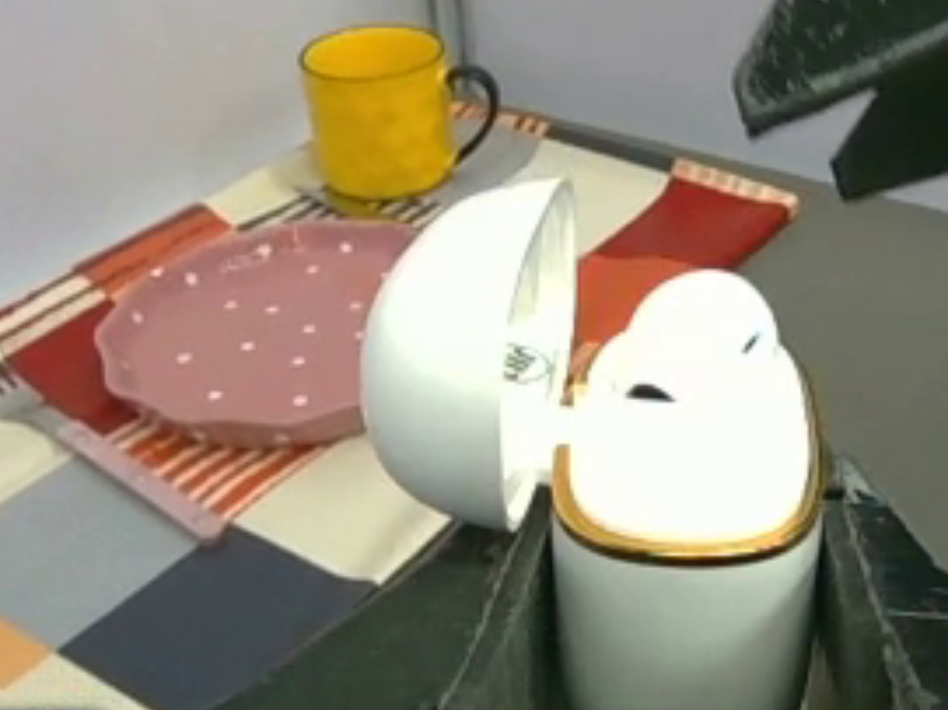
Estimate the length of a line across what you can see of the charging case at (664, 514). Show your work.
Physical span ≈ 5.4 cm
Edges: (450, 206), (800, 709)
Apparent span = √((800 − 450)² + (709 − 206)²) = 613 px
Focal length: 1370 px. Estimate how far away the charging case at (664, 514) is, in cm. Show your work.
Distance from the camera = focal length × physical span ÷ apparent span = 1370 × 5.4 ÷ 613 = 12.1 cm
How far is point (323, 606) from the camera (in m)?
0.558
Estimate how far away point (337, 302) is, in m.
0.739
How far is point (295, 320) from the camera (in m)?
0.725
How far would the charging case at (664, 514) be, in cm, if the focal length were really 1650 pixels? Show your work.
Distance from the camera = focal length × physical span ÷ apparent span = 1650 × 5.4 ÷ 613 = 14.5 cm
